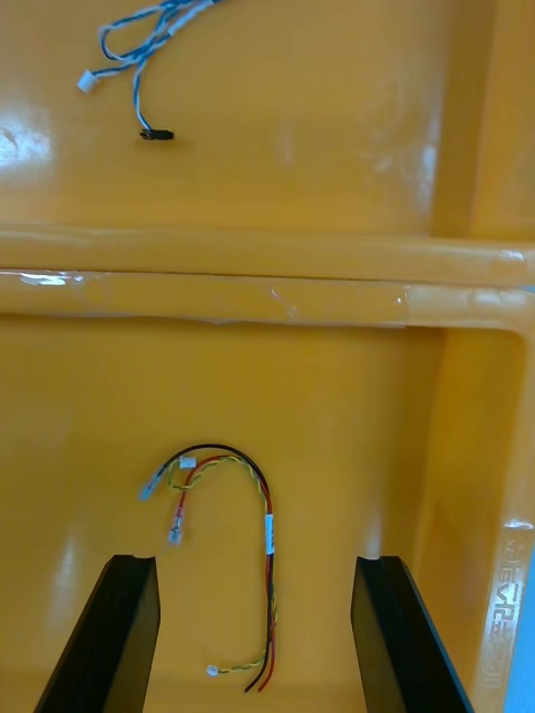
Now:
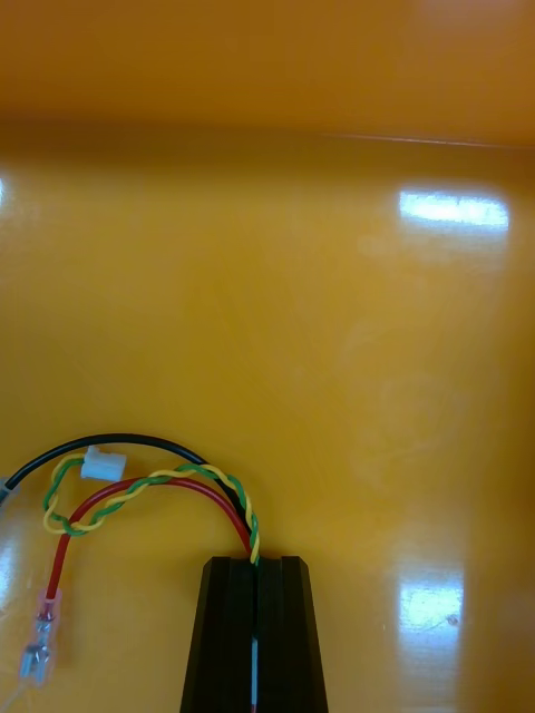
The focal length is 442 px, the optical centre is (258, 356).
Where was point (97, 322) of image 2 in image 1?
[214, 385]
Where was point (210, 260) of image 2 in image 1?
[258, 362]
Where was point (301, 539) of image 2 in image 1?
[295, 474]
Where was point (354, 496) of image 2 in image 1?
[318, 456]
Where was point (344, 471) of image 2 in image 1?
[313, 445]
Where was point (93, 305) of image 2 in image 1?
[212, 379]
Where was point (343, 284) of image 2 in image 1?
[311, 371]
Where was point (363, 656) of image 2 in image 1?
[324, 528]
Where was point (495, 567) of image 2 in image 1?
[382, 489]
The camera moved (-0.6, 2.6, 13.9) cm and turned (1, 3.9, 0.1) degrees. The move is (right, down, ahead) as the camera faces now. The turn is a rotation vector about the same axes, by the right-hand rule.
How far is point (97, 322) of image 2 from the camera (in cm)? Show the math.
Same point in image 1: (214, 385)
Lens distortion: small
With the camera's turn undone = (214, 385) rotated by (-1, -3.9, -0.1) degrees = (183, 393)
Disparity in x = 183 − 97 = 86 px
Pixels from centre = 183 − 258 = -75 px
Depth = (focal length × move right − pixels from centre × move ahead) / disparity = (442 × (-0.6) − (-75) × 13.9) / 86 = (-265.2 − (-1042.5)) / 86 = 777.3 / 86 = 9.0 cm
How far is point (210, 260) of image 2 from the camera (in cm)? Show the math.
Same point in image 1: (258, 362)
Lens distortion: small
With the camera's turn undone = (258, 362) rotated by (-1, -3.9, -0.1) degrees = (228, 370)
Disparity in y = 370 − 260 = 110 px
Pixels from centre = 370 − 356 = 14 px
Depth = (focal length × move down − pixels from centre × move ahead) / disparity = (442 × 2.6 − 14 × 13.9) / 110 = (1149.2 − 194.6) / 110 = 954.6 / 110 = 8.7 cm
